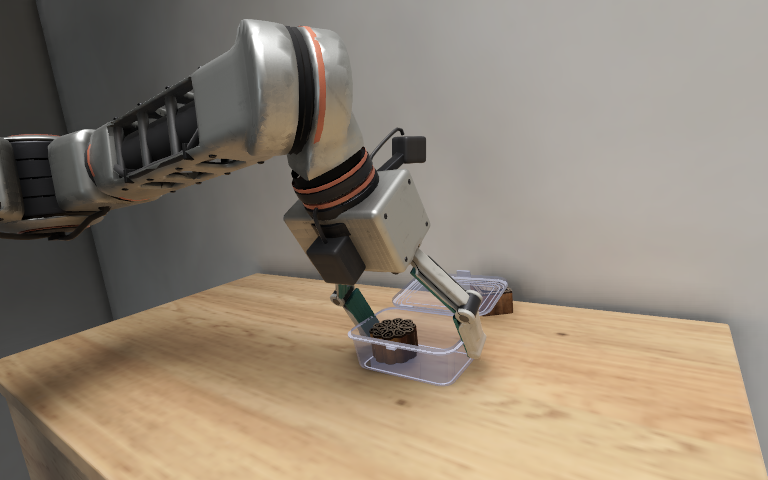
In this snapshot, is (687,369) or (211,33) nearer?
(687,369)

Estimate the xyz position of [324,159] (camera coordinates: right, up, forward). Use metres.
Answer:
(-0.040, 0.054, 0.272)

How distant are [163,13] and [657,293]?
1.091m

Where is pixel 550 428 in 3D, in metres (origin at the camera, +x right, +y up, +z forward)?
(0.123, -0.139, 0.298)

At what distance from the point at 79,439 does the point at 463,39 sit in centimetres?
60.2

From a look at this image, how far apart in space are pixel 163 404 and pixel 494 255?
43.6 centimetres

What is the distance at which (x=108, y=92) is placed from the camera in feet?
3.750

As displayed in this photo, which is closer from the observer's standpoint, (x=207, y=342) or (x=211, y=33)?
(x=207, y=342)

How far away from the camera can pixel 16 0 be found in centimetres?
126.1

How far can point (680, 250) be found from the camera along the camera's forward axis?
0.447m

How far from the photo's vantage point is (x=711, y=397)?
31.2 cm

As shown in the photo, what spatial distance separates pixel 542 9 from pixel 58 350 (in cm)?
77.3

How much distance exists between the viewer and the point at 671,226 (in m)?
0.447

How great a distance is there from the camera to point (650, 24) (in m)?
0.421

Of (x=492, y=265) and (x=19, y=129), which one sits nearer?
(x=492, y=265)

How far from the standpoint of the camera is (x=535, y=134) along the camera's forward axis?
0.509m

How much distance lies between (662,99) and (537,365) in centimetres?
31.0

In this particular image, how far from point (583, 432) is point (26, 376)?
61.0 centimetres

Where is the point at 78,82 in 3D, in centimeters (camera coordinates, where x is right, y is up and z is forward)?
(-94.0, 48.4, 124.2)

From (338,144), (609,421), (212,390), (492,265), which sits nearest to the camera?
(338,144)

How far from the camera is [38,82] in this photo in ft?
4.292

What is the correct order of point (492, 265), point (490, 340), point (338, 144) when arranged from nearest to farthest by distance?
1. point (338, 144)
2. point (490, 340)
3. point (492, 265)

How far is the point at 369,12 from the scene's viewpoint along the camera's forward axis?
0.608 meters
